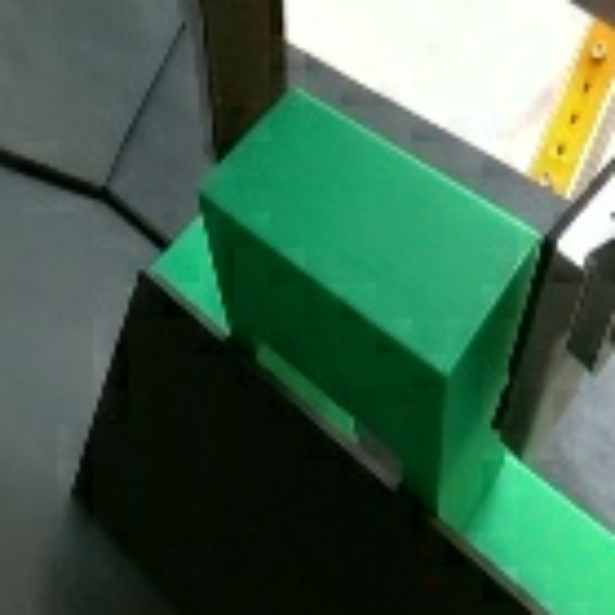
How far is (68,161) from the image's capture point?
48.8 cm

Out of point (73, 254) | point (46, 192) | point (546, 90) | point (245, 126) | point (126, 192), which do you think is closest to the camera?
point (245, 126)

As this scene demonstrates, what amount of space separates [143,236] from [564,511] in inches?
15.03

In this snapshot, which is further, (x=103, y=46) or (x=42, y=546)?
(x=103, y=46)

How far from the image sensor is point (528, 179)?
1.585 feet

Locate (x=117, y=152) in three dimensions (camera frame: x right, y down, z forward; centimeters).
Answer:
(-14.1, -8.6, 53.0)

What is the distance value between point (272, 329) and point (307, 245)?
0.065ft

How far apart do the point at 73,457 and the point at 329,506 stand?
3.51 inches

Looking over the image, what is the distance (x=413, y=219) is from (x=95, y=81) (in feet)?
1.457

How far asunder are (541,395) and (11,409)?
15.2cm

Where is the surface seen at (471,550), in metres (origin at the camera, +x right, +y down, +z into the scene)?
(0.032, 0.035, 0.130)

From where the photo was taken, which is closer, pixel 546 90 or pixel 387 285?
pixel 387 285

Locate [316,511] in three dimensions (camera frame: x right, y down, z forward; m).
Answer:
(0.002, 0.033, 0.145)

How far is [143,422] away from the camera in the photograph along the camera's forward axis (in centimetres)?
17.2

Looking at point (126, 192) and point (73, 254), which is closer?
point (73, 254)

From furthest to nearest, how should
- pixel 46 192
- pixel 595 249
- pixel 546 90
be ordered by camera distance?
1. pixel 546 90
2. pixel 46 192
3. pixel 595 249

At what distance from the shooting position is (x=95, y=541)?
0.169 meters

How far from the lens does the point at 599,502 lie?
352 millimetres

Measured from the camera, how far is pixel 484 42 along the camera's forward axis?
0.597 metres

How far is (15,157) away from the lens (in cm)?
45.0

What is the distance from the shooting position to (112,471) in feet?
0.576

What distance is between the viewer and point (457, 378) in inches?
4.60
